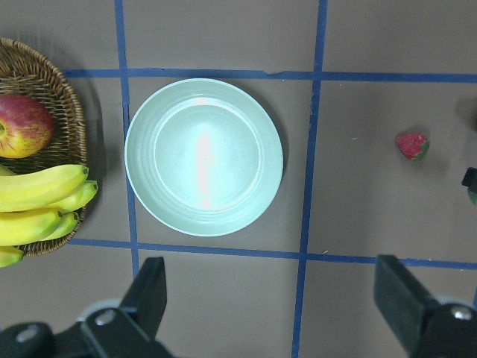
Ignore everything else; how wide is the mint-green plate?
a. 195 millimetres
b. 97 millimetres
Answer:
a
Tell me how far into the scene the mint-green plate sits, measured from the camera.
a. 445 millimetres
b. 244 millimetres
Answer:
a
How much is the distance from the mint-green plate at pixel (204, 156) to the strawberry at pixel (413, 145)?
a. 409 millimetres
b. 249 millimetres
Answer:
b
